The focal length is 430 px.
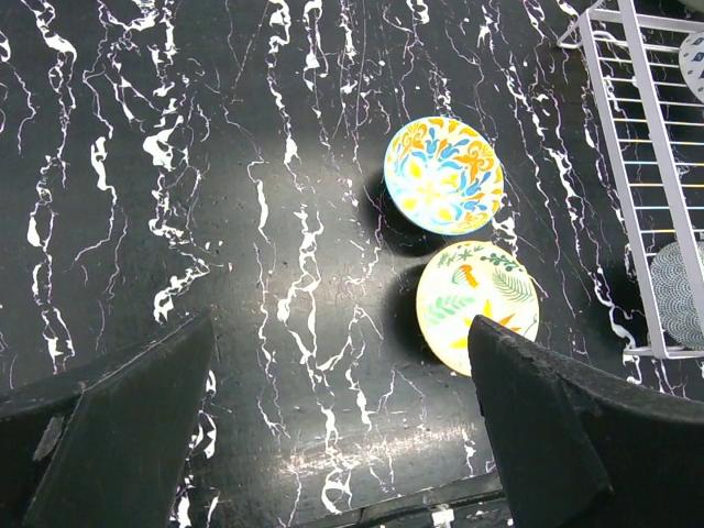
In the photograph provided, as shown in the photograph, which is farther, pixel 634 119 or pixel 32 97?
pixel 634 119

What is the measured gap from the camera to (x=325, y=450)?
0.383 metres

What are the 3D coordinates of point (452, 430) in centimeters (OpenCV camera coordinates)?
(10.4, 15.7, 41.1)

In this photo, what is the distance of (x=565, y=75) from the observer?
0.538m

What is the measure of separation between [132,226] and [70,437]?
0.358m

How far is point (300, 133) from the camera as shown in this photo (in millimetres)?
442

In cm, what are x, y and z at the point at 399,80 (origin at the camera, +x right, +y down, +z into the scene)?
(6.3, -20.9, 48.2)

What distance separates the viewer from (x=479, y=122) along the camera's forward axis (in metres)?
0.494

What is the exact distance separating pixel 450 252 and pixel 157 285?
10.38 inches

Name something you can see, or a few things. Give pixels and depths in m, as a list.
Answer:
- leaf-patterned bowl (479, 293): 0.433 m
- blue-and-orange bowl (442, 177): 0.455 m
- table (221, 165): 0.417 m

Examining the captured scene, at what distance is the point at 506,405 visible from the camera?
11.6 cm

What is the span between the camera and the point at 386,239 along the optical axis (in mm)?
438

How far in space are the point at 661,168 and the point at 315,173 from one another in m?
0.334

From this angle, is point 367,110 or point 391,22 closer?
point 367,110

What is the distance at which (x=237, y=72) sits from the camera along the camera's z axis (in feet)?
1.448

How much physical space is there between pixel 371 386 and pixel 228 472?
0.144 metres

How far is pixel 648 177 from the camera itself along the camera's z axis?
53.2 cm

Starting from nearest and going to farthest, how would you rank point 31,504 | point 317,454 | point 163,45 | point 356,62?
point 31,504
point 317,454
point 163,45
point 356,62
